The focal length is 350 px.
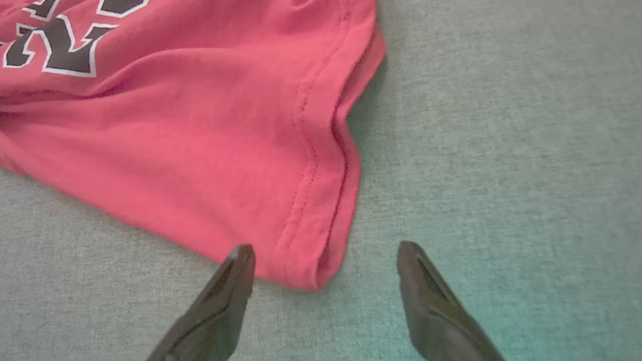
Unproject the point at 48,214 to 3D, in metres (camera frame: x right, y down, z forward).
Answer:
(-0.143, 0.018, 0.181)

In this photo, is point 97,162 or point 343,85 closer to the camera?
point 343,85

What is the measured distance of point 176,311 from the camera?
5.59 inches

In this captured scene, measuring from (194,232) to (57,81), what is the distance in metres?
0.122

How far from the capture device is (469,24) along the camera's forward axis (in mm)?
181

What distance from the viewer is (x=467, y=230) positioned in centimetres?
13.0

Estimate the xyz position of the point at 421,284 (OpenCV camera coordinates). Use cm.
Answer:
(2.6, 2.7, 8.9)

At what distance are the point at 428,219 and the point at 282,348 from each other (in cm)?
7.4

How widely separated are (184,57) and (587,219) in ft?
0.607

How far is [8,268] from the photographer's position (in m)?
0.172

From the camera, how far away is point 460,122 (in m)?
0.152

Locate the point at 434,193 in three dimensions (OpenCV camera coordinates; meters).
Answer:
(0.045, 0.005, 0.139)

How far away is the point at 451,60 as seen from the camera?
0.170 metres

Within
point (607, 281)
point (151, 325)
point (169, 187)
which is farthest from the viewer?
point (169, 187)

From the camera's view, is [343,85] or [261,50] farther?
[261,50]

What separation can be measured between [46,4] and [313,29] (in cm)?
19.5

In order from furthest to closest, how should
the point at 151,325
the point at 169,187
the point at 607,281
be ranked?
1. the point at 169,187
2. the point at 151,325
3. the point at 607,281

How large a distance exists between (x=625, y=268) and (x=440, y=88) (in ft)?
0.325

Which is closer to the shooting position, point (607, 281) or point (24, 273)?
point (607, 281)

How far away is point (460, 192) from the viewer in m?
0.137

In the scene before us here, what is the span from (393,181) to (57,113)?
189 millimetres

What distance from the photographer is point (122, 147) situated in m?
0.177

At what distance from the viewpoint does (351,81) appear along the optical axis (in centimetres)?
15.9
